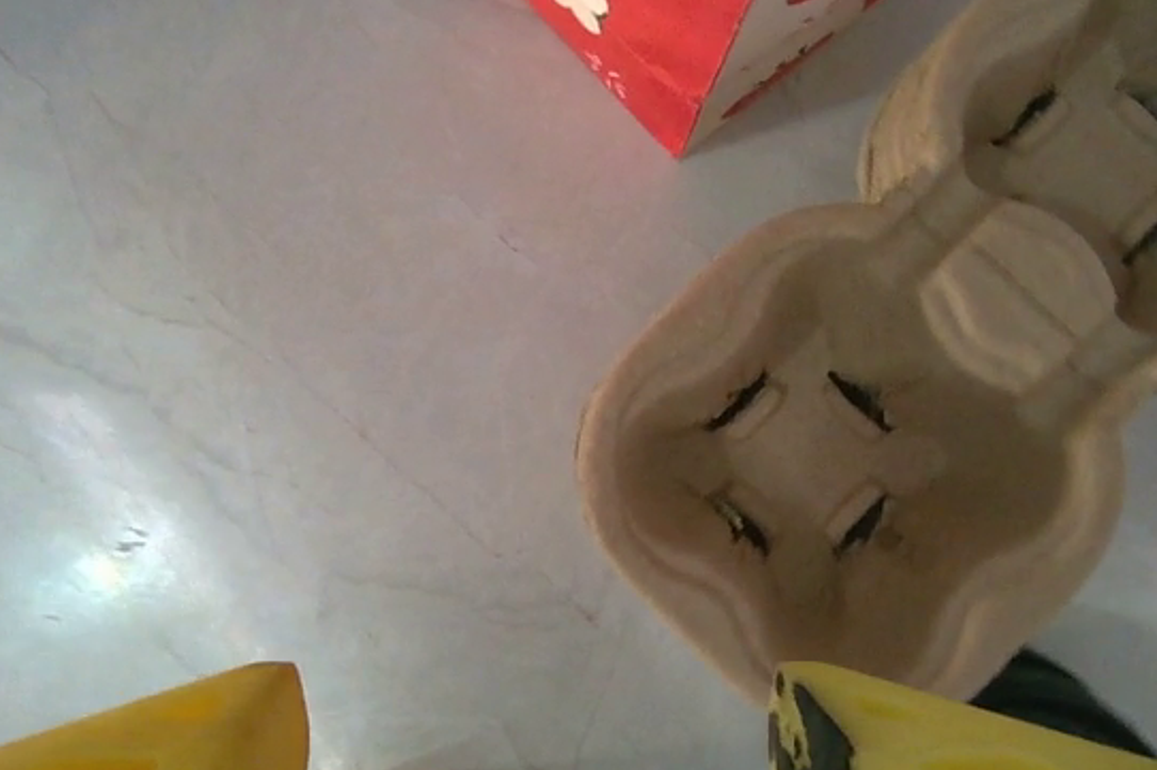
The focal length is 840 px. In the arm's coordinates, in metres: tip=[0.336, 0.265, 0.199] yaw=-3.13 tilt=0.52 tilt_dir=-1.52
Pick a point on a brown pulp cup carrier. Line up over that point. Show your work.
Brown pulp cup carrier: pixel (848, 461)
Going straight down, the gripper lands at: (546, 533)
Error right in the image ~ 0.081 m
Error up in the image ~ 0.024 m
Image right, in the arm's axes = (cos(yaw), sin(yaw)) = (cos(-3.13), sin(-3.13)) = (-1.000, -0.012)
Image up, in the arm's axes = (-sin(yaw), cos(yaw)) = (0.012, -1.000)
Move = error right * image right + error up * image up = 0.081 * (-1.000, -0.012) + 0.024 * (0.012, -1.000) = (-0.081, -0.025) m
Goal = tip + move = (0.336, 0.265) + (-0.081, -0.025) = (0.255, 0.240) m
Length of the move = sqrt((-0.081)**2 + (-0.025)**2) = 0.085 m
Lined up before the move (within 0.02 m)? 0.085 >= 0.02, so no
